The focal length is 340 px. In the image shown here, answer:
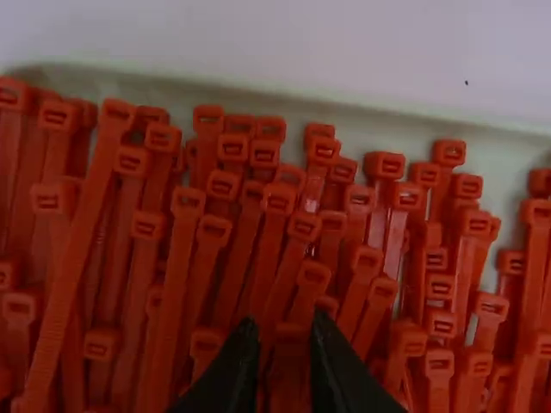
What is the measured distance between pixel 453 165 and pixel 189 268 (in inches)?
3.51

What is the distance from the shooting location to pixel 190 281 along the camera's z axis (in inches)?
3.83

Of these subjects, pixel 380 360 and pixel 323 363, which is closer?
pixel 323 363

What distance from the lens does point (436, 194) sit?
111mm

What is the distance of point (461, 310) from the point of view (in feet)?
0.348

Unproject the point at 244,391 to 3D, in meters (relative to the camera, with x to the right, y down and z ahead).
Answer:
(-0.009, 0.040, 0.074)

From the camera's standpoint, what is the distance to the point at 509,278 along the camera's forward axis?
0.371 ft

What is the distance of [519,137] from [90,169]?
13.4cm

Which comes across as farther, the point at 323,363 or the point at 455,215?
the point at 455,215

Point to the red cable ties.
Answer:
(258, 207)

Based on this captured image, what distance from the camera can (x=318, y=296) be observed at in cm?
10.0

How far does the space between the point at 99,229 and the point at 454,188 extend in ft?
0.360

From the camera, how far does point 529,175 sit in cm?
11.3

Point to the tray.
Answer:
(362, 120)

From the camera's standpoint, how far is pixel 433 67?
11.6cm

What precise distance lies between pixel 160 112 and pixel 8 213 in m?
0.051

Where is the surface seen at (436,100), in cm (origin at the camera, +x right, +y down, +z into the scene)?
(5.3, -3.8, 11.5)

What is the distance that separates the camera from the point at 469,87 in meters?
0.117
